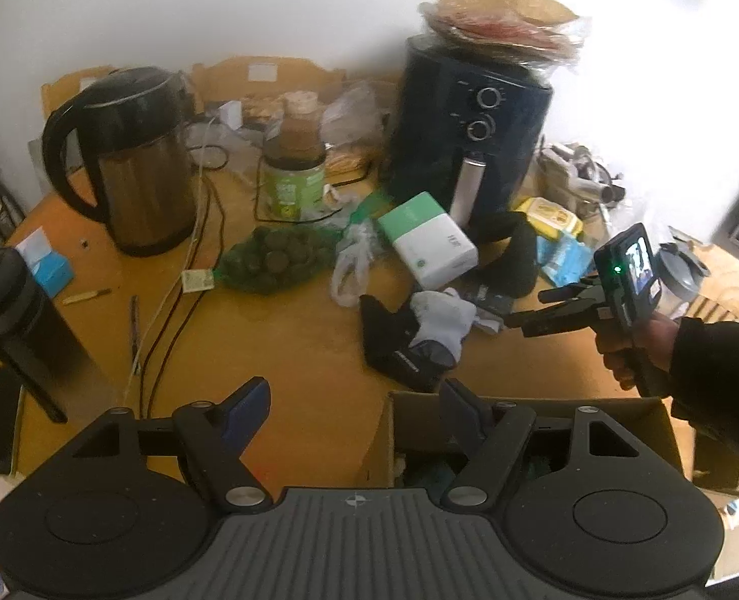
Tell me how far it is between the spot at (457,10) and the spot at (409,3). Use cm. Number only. 39.9
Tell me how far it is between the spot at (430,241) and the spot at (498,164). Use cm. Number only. 18.4
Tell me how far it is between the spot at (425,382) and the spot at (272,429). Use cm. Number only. 17.8
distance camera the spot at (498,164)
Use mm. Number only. 540
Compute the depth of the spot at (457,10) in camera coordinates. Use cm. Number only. 37.8
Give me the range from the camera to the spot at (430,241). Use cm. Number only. 50.8
